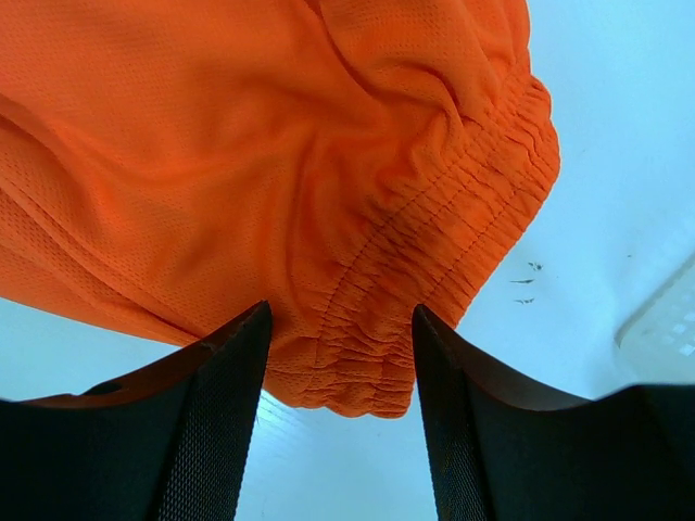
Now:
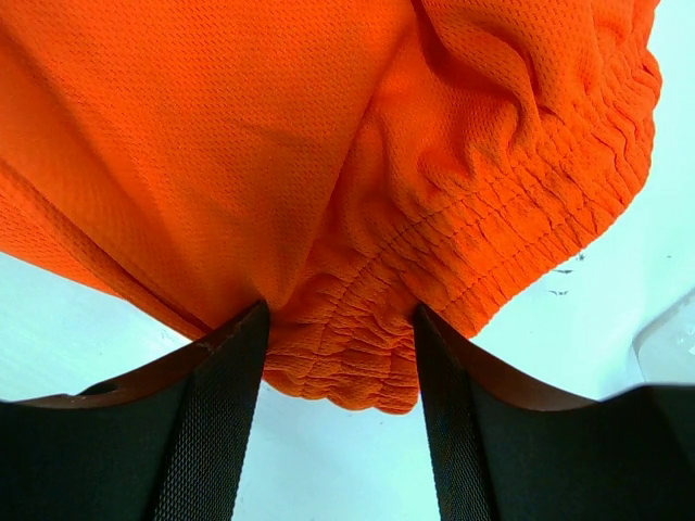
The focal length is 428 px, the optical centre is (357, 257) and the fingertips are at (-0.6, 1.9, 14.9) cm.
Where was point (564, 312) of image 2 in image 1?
[536, 316]
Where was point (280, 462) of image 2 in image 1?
[293, 477]
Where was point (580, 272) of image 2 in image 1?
[542, 280]
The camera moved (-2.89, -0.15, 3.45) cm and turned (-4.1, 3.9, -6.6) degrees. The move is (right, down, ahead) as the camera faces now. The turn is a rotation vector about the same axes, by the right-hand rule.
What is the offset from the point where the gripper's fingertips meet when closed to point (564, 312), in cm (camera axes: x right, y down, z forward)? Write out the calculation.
Match in image 1: (536, 316)
Lens distortion: small
With the camera's turn undone = (536, 316) rotated by (4.1, -3.9, 6.6) degrees = (495, 302)
Disparity in x = 495 - 564 = -69 px
Pixels from centre = 495 - 357 = 138 px
Depth = (focal length × move right - pixels from centre × move ahead) / disparity = (428 × (-2.89) - 138 × 3.45) / (-69) = (-1236.92 - 476.1) / (-69) = -1713.02 / (-69) = 24.8 cm
Right of the camera ≈ 12.2 cm
Down from the camera ≈ 3.2 cm
From the fingertips = (right, down, depth) - fingertips = (12.2, 3.2, 24.8) - (-0.6, 1.9, 14.9) = (12.8, 1.3, 9.9) cm
Between the fingers? no
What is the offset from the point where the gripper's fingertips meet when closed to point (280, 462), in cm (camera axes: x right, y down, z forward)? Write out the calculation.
Match in image 1: (293, 477)
Lens distortion: small
With the camera's turn undone = (293, 477) rotated by (4.1, -3.9, 6.6) degrees = (243, 432)
Disparity in x = 243 - 280 = -37 px
Pixels from centre = 243 - 357 = -114 px
Depth = (focal length × move right - pixels from centre × move ahead) / disparity = (428 × (-2.89) - (-114) × 3.45) / (-37) = (-1236.92 - (-393.3)) / (-37) = -843.62 / (-37) = 22.8 cm
Right of the camera = (x - centre x) × depth / focal length = (280 - 357) × 22.8 / 428 = -4.1 cm
Down from the camera = (y - centre y) × depth / focal length = (462 - 257) × 22.8 / 428 = 10.9 cm
From the fingertips = (right, down, depth) - fingertips = (-4.1, 10.9, 22.8) - (-0.6, 1.9, 14.9) = (-3.5, 9.0, 7.9) cm
Between the fingers? no
